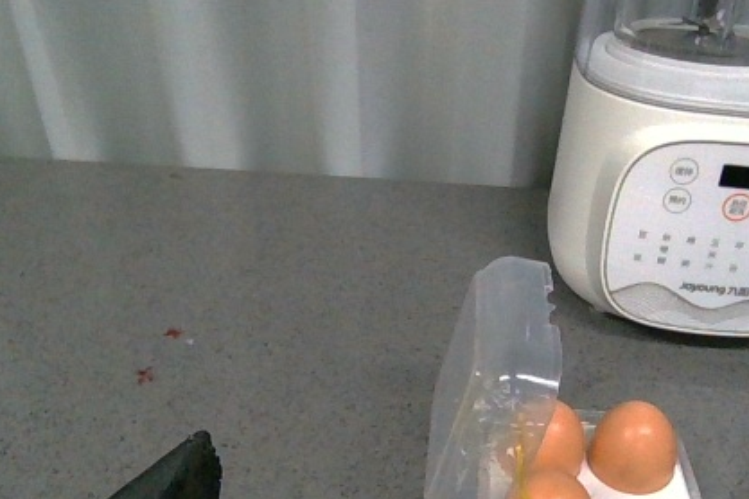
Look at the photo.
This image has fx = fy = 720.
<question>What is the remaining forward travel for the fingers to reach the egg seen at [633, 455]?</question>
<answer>18.2 cm.</answer>
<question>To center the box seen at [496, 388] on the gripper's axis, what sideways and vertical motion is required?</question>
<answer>0.8 cm right; 7.4 cm down.</answer>
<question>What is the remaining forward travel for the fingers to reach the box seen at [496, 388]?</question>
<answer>11.8 cm.</answer>
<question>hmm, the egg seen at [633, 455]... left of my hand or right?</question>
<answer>Right.</answer>
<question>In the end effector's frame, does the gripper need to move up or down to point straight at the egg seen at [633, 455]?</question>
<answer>Down.</answer>
